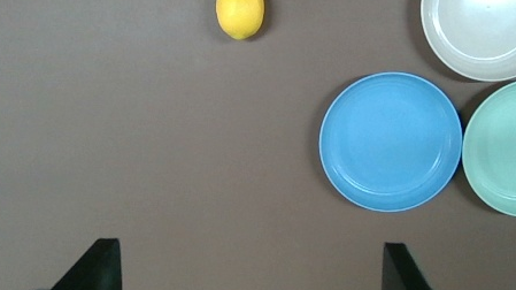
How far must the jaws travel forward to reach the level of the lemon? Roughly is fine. About 41 centimeters.
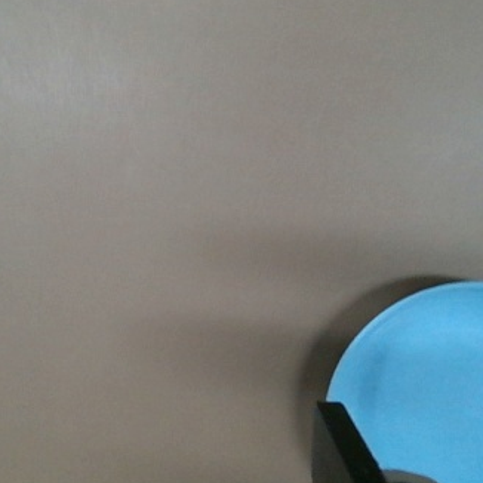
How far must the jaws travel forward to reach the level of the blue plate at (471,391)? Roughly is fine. About 25 centimeters.
